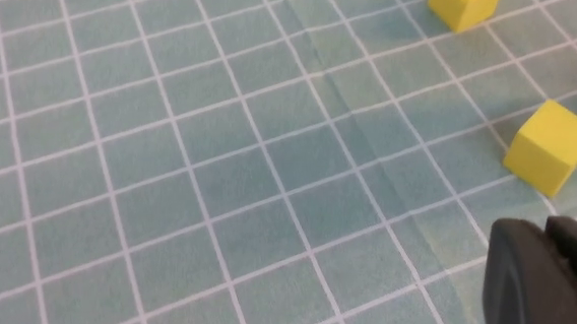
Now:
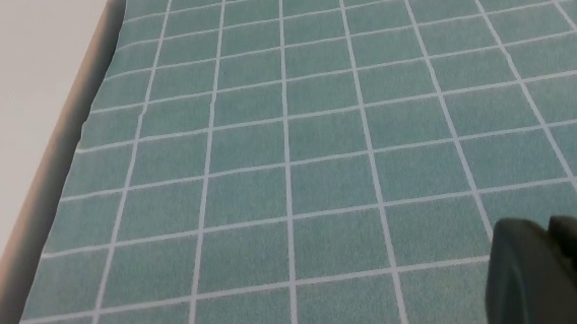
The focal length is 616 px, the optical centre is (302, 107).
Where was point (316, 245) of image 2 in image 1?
[68, 306]
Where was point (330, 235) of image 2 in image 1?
[81, 292]
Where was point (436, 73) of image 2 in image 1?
[168, 95]
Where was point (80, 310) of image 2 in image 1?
out of view
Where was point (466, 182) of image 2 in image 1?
[201, 213]
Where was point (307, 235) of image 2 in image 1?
[58, 297]
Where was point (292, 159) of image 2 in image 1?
[33, 214]
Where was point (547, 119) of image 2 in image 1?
[263, 136]
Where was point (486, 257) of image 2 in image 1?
[219, 286]
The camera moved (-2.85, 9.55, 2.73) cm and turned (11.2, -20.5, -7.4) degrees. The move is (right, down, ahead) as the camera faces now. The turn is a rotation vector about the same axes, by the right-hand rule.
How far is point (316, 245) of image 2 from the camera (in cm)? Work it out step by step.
In image 1: (68, 306)
Lens distortion: small
With the camera's turn undone = (68, 306) rotated by (-11.2, 20.5, 7.4) degrees = (259, 410)
Parallax in y = 410 - 245 = 165 px
Pixels from centre = 410 - 107 = 303 px
Depth = (focal length × move down - pixels from centre × move ahead) / parallax = (616 × 9.55 - 303 × 2.73) / 165 = (5882.8 - 827.19) / 165 = 5055.61 / 165 = 30.6 cm
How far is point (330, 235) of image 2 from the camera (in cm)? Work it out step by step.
In image 1: (81, 292)
Lens distortion: small
With the camera's turn undone = (81, 292) rotated by (-11.2, 20.5, 7.4) degrees = (273, 399)
Parallax in y = 399 - 235 = 164 px
Pixels from centre = 399 - 107 = 292 px
Depth = (focal length × move down - pixels from centre × move ahead) / parallax = (616 × 9.55 - 292 × 2.73) / 164 = (5882.8 - 797.16) / 164 = 5085.64 / 164 = 31.0 cm
